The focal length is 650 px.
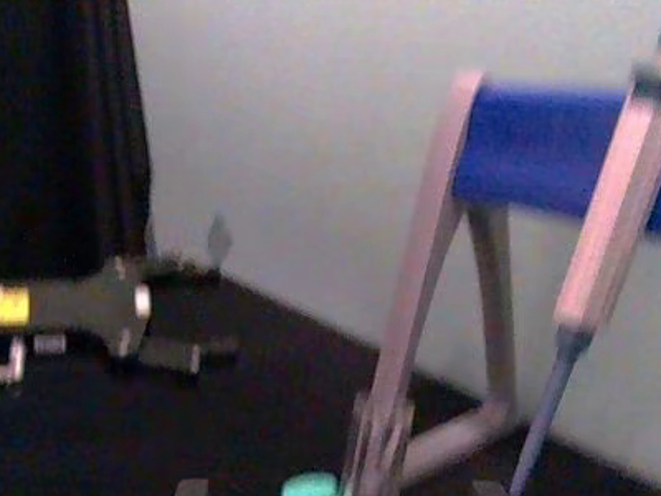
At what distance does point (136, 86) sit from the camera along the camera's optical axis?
0.978 meters

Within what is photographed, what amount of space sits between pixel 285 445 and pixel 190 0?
0.589 m

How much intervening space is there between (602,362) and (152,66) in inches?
28.90

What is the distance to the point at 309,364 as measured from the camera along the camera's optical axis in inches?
24.55

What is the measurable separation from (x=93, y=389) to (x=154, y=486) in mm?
165

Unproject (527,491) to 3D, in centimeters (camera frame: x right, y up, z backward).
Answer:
(13.6, -16.8, -44.1)

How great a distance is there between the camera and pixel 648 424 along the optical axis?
45.6cm

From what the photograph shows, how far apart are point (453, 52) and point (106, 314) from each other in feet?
1.117

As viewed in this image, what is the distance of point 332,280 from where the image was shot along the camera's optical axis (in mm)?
717

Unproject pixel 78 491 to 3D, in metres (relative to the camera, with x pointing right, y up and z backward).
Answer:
(-0.171, -0.166, -0.425)

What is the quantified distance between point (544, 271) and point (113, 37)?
73.2 centimetres

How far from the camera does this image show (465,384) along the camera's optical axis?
0.587 m

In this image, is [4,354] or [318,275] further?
[318,275]

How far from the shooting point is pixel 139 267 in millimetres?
435

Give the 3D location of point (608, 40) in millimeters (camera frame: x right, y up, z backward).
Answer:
(182, 135, -439)

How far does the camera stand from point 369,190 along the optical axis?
2.121ft

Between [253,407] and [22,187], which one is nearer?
[253,407]

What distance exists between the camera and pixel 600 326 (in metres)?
0.306

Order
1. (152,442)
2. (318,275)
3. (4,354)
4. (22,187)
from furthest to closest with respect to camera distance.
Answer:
(22,187)
(318,275)
(152,442)
(4,354)

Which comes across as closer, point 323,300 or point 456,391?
point 456,391

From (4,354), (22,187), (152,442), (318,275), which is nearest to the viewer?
(4,354)

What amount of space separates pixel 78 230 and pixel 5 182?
0.425 feet

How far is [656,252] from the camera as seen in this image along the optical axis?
0.434 metres
